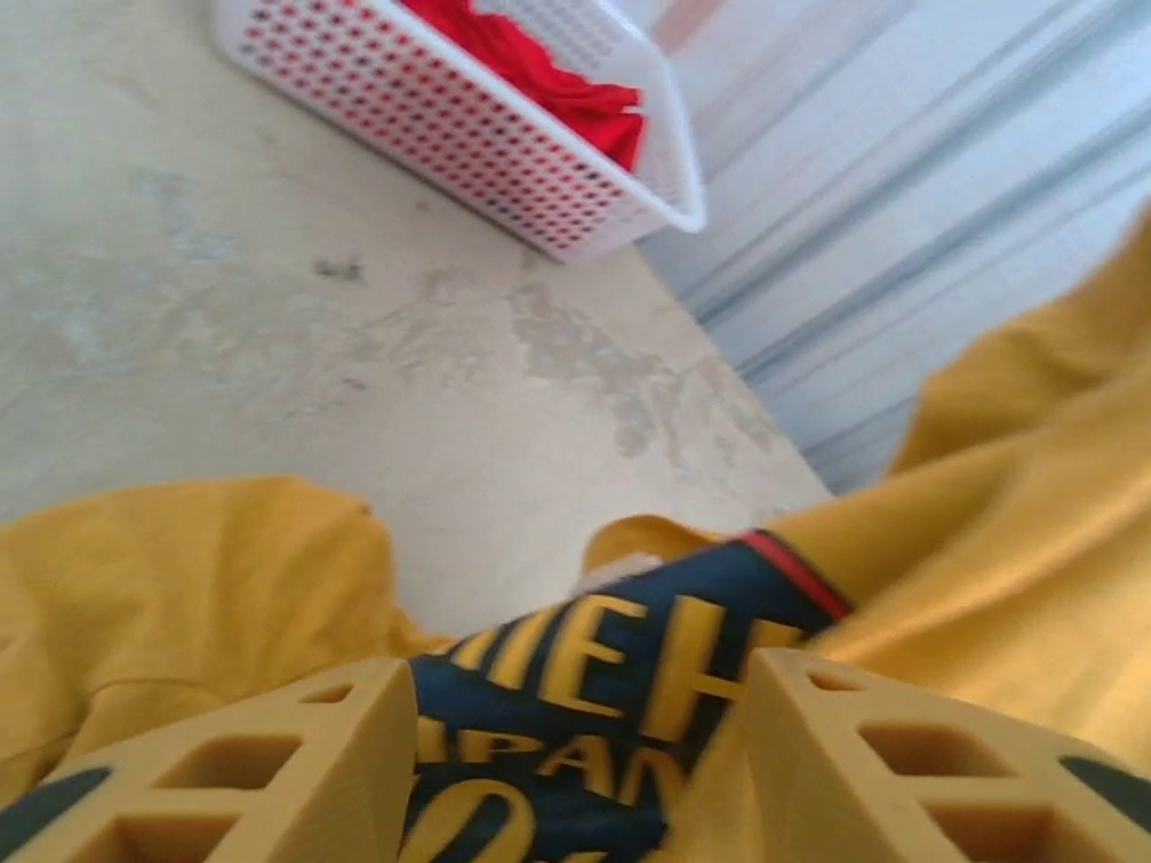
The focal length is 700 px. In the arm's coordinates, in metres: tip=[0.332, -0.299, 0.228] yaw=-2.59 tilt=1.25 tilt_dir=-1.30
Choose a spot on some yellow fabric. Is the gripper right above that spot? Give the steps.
Yellow fabric: at (993, 561)
Going straight down, the gripper lands at: (151, 860)
Offset right in the picture ≈ 0.040 m
Offset up in the picture ≈ 0.014 m
Picture right, in the arm's axes = (cos(yaw), sin(yaw)) = (cos(-2.59), sin(-2.59)) = (-0.852, -0.524)
Picture up, in the arm's axes = (-sin(yaw), cos(yaw)) = (0.524, -0.852)
Move = offset right × picture right + offset up × picture up = 0.040 × (-0.852, -0.524) + 0.014 × (0.524, -0.852) = (-0.027, -0.033) m
New position = tip + move = (0.332, -0.299) + (-0.027, -0.033) = (0.305, -0.332) m
Distance to move = √((-0.027)² + (-0.033)²) = 0.043 m
Lined up (within 0.02 m)? 0.043 ≥ 0.02, so no
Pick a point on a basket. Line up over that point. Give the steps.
Basket: at (365, 63)
Going straight down, the gripper lands at: (151, 860)
Offset right in the picture ≈ -0.043 m (measured in the arm's xy plane; from this camera angle, the point appears right of the landing spot)
Offset up in the picture ≈ 0.367 m
Picture right, in the arm's axes = (cos(yaw), sin(yaw)) = (cos(-2.59), sin(-2.59)) = (-0.852, -0.524)
Picture up, in the arm's axes = (-sin(yaw), cos(yaw)) = (0.524, -0.852)
Move = offset right × picture right + offset up × picture up = -0.043 × (-0.852, -0.524) + 0.367 × (0.524, -0.852) = (0.229, -0.290) m
New position = tip + move = (0.332, -0.299) + (0.229, -0.290) = (0.561, -0.589) m
Distance to move = √(0.229² + (-0.290)²) = 0.370 m
Lined up already (within 0.02 m)? 0.370 ≥ 0.02, so no
